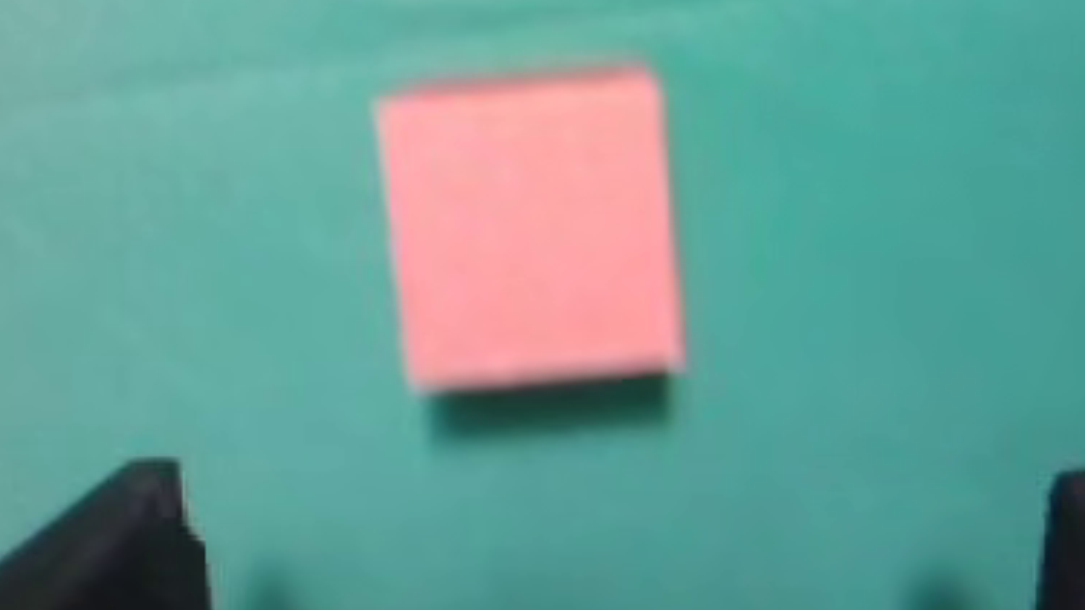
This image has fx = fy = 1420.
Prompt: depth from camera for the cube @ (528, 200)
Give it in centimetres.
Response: Depth: 15.3 centimetres.

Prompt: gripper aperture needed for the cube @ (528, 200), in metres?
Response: 0.030 metres wide.

